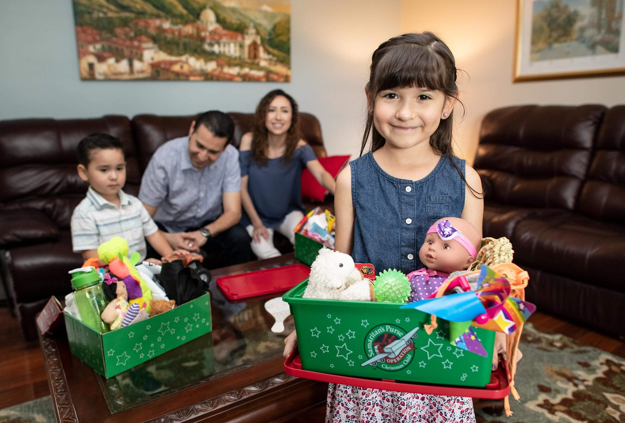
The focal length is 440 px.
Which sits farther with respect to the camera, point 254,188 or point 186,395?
point 254,188

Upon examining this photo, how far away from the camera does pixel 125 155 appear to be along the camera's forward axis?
273 cm

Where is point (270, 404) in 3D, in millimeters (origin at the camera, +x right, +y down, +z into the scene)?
(-104, 481, 1089)

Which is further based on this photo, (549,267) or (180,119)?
(180,119)

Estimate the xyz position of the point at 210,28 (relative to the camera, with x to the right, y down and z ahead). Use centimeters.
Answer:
(-75, -135, 321)

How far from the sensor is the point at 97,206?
5.64 ft

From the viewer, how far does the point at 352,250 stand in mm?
1040

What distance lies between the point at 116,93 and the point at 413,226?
2.71 metres

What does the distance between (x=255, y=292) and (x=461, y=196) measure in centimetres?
90

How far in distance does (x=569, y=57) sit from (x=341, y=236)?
9.65 ft

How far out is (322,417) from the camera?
5.34 feet

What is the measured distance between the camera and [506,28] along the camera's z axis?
349 cm

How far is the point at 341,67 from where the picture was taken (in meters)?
4.01

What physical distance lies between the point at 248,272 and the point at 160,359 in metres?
0.62

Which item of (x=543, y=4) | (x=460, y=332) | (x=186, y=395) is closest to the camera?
(x=460, y=332)

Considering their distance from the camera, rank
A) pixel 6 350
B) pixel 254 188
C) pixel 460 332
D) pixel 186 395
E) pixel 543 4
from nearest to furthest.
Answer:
pixel 460 332, pixel 186 395, pixel 6 350, pixel 254 188, pixel 543 4

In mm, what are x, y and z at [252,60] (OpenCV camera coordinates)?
(-474, -1196, 3447)

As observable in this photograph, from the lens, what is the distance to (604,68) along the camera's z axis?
2.90 metres

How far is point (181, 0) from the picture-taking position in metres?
3.07

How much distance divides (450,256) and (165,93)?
9.37 ft

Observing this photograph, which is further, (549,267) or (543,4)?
(543,4)

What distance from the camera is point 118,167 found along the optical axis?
5.70 feet

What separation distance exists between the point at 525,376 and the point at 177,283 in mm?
1442
